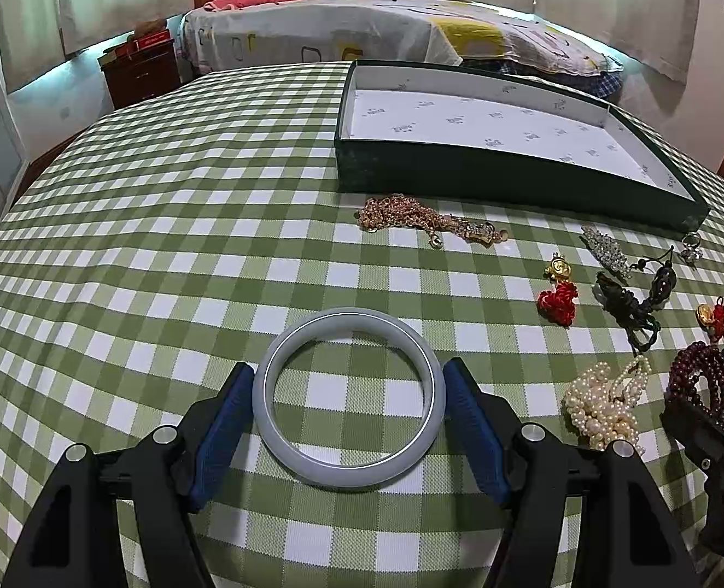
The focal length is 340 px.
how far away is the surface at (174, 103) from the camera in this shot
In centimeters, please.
About 33.4 centimeters.
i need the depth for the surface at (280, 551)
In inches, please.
That's 3.3 inches.
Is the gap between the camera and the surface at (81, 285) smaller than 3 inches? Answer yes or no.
No.
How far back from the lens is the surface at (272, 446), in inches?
Close to 4.0 inches.
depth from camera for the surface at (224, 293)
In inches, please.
The camera is 5.8 inches from the surface at (224, 293).
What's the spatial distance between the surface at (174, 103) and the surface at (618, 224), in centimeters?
Best guess: 49.8 centimeters.
